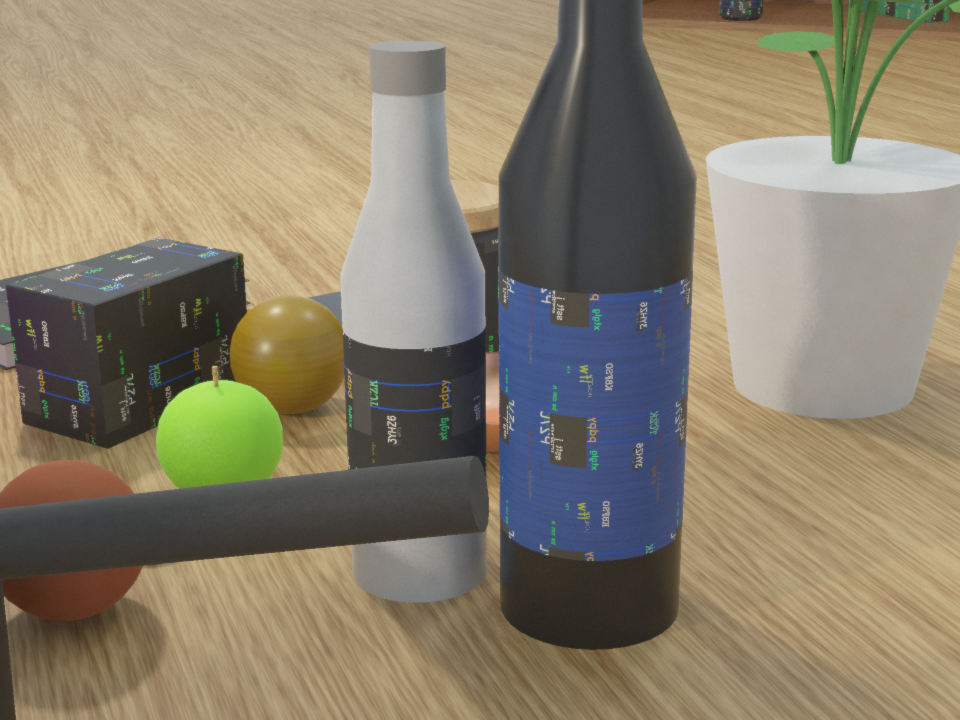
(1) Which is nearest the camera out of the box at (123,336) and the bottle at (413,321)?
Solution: bottle
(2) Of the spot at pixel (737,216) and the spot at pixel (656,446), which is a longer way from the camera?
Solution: spot at pixel (737,216)
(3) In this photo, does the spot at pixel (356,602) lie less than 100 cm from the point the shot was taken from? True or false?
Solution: True
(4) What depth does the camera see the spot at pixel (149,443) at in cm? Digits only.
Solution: 80.4
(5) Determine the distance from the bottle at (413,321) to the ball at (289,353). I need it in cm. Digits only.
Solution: 22.2
